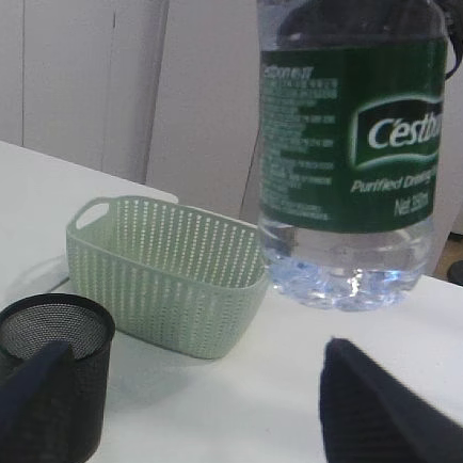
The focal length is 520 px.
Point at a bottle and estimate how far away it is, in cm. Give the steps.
Location: (348, 159)
Edges: (259, 155), (438, 155)
Span in pixels = 438 - 259 = 179 px
True span: about 5.5 cm
Depth = focal length * true span / span in pixels = 520 * 5.5 / 179 = 16.0 cm
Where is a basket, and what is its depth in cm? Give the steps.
Location: (165, 272)
Edges: (66, 243), (261, 302)
Span in pixels = sqrt((261 - 66)^2 + (302 - 243)^2) = 204 px
True span: about 19.9 cm
Depth = focal length * true span / span in pixels = 520 * 19.9 / 204 = 50.7 cm
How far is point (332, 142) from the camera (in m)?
0.155
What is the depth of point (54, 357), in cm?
10.6
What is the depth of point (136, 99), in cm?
178.2
